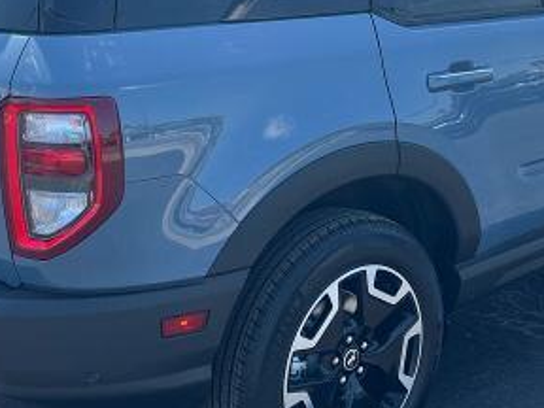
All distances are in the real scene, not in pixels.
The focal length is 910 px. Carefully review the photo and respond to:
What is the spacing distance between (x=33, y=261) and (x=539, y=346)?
7.11ft

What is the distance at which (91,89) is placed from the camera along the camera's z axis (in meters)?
2.08

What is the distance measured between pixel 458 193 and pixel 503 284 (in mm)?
527

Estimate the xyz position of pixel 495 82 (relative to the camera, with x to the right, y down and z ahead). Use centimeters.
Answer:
(71, -39, 285)

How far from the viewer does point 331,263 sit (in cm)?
251

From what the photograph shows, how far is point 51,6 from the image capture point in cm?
215

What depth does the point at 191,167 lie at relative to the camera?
221cm

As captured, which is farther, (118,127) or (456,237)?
(456,237)

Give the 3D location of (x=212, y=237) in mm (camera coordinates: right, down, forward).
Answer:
(-145, 79, 2284)

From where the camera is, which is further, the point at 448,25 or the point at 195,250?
the point at 448,25

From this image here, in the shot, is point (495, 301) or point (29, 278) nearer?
point (29, 278)

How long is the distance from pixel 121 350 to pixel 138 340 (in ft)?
0.15

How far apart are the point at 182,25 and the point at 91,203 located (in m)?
0.49

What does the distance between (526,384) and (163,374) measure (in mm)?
1561

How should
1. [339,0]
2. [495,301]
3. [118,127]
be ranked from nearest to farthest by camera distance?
[118,127] → [339,0] → [495,301]

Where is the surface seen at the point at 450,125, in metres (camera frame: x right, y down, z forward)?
(0.54, -0.24, 2.74)

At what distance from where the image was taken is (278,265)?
2455 millimetres

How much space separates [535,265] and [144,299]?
161cm

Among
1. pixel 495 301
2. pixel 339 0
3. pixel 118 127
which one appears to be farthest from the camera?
pixel 495 301

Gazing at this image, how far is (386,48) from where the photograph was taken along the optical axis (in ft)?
8.52

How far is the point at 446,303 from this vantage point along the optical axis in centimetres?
306

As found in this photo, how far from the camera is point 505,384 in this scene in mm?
3323

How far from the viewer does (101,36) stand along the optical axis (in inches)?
84.5
